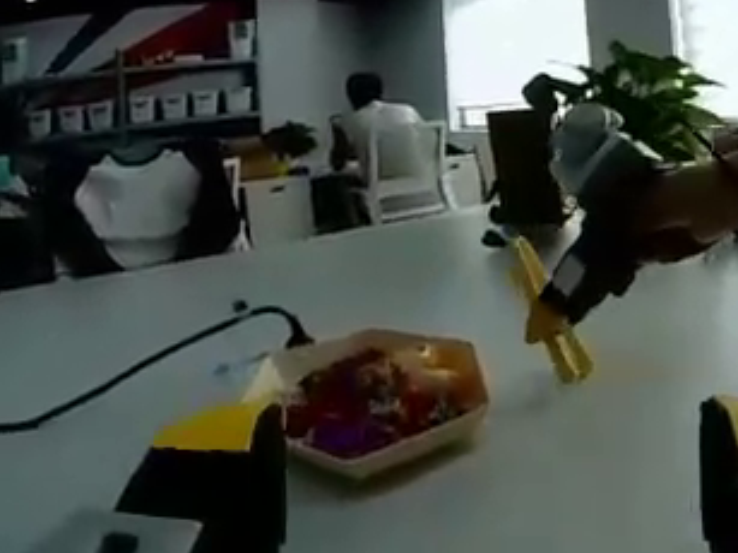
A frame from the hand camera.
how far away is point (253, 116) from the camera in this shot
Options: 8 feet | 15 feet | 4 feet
15 feet
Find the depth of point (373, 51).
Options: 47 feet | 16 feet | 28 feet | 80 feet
16 feet
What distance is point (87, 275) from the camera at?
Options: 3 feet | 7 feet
3 feet
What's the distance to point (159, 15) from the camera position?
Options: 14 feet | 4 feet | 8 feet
14 feet
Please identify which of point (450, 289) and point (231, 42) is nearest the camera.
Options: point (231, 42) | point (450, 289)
point (450, 289)
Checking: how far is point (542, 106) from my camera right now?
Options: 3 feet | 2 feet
3 feet
